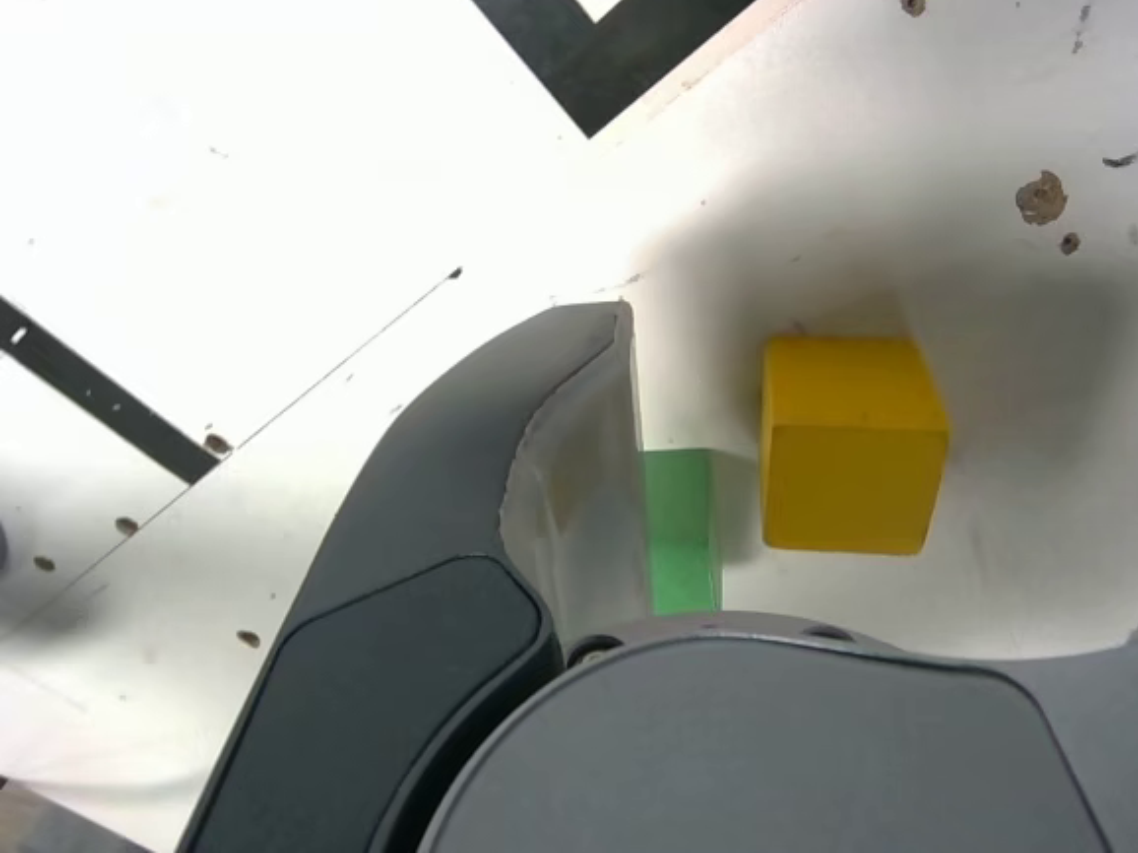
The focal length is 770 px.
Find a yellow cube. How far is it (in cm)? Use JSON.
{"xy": [855, 424], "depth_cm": 17.2}
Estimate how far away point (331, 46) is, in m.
0.177
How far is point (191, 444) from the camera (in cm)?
25.3
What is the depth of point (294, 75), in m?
0.182
